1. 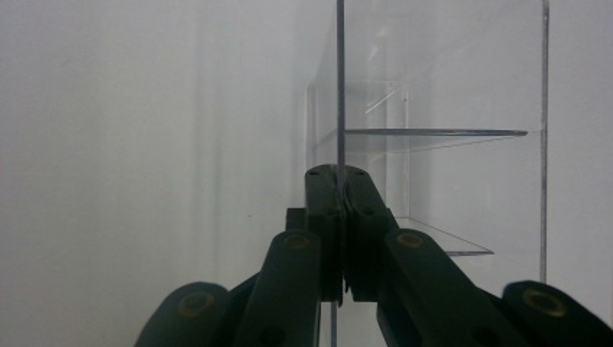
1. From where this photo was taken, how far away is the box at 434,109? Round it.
Roughly 0.21 m
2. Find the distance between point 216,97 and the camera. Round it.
Roughly 0.18 m
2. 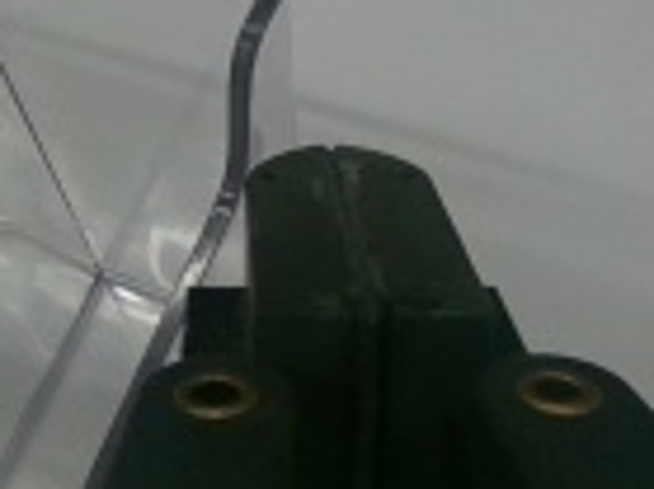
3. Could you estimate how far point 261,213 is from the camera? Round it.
Roughly 0.09 m
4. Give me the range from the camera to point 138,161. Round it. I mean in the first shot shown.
Roughly 0.17 m
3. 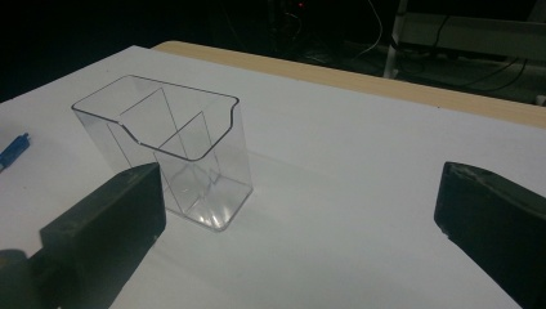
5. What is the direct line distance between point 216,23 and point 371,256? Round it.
Roughly 1.53 m
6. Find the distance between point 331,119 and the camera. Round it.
Roughly 0.36 m
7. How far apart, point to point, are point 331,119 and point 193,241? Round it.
Roughly 0.22 m
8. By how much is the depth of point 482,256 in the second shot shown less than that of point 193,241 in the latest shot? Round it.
0.05 m
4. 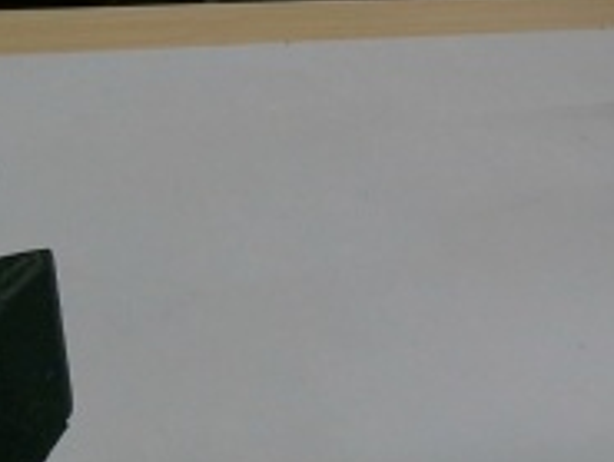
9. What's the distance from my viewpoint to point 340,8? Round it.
Roughly 0.48 m
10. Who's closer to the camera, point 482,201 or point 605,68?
Point 482,201
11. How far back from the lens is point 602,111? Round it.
Roughly 0.37 m
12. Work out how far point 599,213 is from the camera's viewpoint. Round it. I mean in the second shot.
Roughly 0.19 m
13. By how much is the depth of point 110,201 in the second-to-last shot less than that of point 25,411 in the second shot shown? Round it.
0.11 m
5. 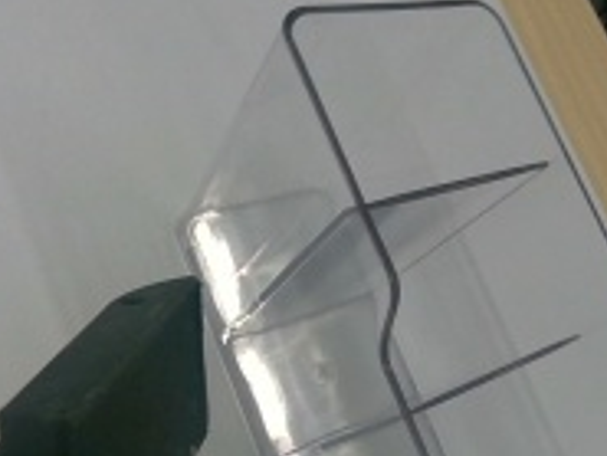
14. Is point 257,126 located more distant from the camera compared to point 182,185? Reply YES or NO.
NO
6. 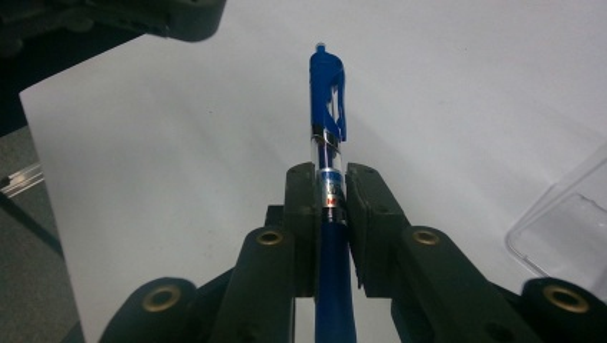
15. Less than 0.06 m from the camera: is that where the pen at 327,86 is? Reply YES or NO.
NO
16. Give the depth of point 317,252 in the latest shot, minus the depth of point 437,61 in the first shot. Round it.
-0.14 m
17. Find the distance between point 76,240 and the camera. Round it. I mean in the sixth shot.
Roughly 0.20 m
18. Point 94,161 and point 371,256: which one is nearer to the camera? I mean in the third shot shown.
Point 371,256
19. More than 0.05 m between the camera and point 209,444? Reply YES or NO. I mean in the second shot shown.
YES
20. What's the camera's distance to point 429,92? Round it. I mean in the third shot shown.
Roughly 0.43 m
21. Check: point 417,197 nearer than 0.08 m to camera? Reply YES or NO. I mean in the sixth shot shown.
NO
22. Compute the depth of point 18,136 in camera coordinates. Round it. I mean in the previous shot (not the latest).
Roughly 0.23 m
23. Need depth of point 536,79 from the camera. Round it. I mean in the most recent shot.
Roughly 0.23 m
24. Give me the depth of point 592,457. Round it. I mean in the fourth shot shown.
Roughly 0.21 m
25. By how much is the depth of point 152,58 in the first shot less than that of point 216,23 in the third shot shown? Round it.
1.31 m
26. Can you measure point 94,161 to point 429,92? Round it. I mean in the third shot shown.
Roughly 0.47 m
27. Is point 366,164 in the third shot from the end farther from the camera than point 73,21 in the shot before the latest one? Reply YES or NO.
YES
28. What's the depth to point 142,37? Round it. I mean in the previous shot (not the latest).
Roughly 0.26 m
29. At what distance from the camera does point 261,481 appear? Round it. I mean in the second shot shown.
Roughly 0.06 m
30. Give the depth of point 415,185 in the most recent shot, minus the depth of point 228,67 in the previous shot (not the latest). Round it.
-0.07 m
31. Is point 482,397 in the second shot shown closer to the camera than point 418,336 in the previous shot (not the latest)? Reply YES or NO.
YES
